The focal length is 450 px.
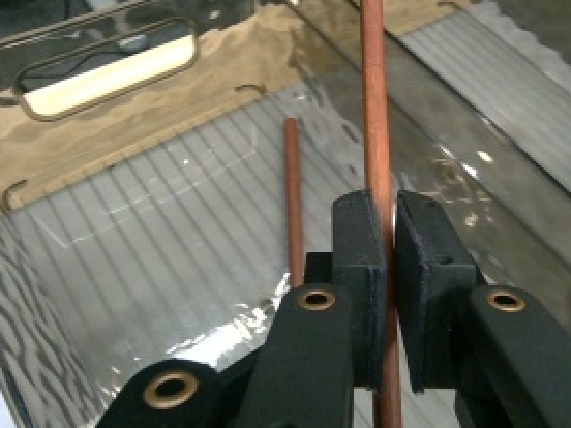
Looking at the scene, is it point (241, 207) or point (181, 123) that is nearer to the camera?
point (241, 207)

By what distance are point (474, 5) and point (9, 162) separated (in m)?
0.320

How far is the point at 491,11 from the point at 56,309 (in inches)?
13.23

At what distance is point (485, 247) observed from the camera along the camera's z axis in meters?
0.172

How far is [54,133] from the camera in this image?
231 millimetres

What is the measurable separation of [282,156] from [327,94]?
0.157ft

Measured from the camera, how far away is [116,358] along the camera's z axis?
0.655 ft

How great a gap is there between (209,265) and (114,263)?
0.043 meters

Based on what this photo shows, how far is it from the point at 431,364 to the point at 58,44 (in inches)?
7.63

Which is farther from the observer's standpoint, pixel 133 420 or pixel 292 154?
pixel 292 154

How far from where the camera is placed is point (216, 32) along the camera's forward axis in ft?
0.771

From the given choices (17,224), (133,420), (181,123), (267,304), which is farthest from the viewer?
(181,123)

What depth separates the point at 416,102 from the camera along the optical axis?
20.0 cm

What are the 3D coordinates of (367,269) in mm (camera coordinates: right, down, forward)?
(14, 10, 76)

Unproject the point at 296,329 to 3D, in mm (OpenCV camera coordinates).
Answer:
(2, 16, 65)

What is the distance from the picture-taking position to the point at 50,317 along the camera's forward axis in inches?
7.67

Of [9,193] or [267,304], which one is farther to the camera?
[9,193]

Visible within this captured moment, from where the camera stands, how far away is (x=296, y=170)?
24.2 centimetres

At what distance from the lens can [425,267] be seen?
7.5cm

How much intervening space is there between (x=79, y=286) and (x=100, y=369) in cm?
3.9

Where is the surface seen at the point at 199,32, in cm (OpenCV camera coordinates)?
(-4.2, -9.2, 23.1)

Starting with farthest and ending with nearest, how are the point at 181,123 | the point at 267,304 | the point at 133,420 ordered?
the point at 181,123
the point at 267,304
the point at 133,420

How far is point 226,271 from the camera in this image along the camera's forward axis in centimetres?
21.8
